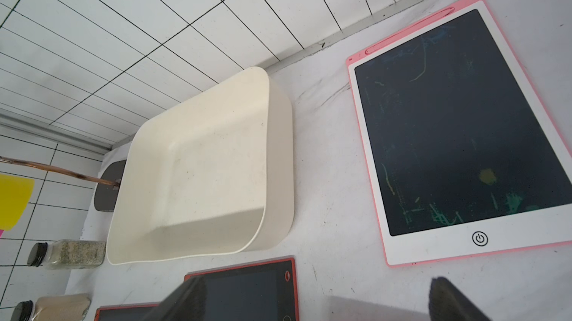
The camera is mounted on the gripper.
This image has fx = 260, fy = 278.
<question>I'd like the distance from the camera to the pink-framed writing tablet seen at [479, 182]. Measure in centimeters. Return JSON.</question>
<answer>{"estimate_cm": 26.2}</answer>
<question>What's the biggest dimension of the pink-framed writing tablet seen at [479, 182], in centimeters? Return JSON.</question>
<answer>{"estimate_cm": 27.9}</answer>
